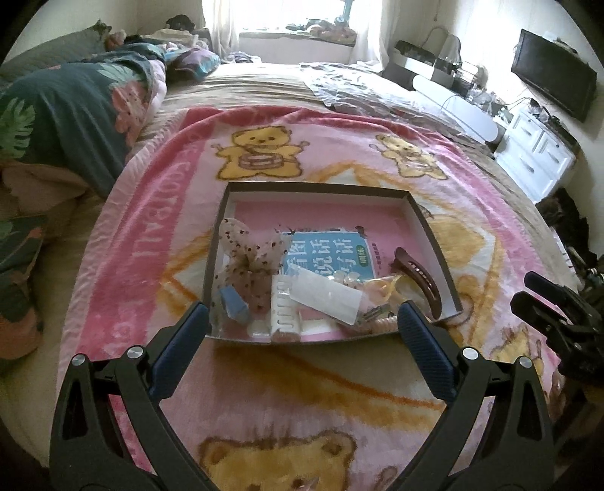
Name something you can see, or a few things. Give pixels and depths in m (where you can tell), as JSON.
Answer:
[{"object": "black TV", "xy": [555, 91]}, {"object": "pink bear-print fleece blanket", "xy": [159, 227], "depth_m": 0.309}]

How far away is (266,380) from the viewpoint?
0.663 ft

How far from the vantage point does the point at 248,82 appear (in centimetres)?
83.5

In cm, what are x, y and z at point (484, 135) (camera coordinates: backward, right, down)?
(-119.4, 136.4, -78.0)

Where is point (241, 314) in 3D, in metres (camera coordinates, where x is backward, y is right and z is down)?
(-0.209, -0.057, 0.069)

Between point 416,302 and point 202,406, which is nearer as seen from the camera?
point 202,406

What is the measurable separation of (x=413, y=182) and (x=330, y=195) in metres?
0.23

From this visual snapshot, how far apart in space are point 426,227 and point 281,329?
267mm

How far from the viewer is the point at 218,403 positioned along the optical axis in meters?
0.18

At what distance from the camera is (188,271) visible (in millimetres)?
272

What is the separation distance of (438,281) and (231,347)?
282 mm

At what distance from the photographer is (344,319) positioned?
0.21 metres

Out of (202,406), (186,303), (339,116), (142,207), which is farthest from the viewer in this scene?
(339,116)

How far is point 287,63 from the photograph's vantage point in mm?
2051

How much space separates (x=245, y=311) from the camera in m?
0.21

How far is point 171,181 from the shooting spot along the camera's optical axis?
0.37 meters

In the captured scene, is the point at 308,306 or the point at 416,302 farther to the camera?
the point at 416,302

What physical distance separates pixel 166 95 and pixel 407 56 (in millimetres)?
2473
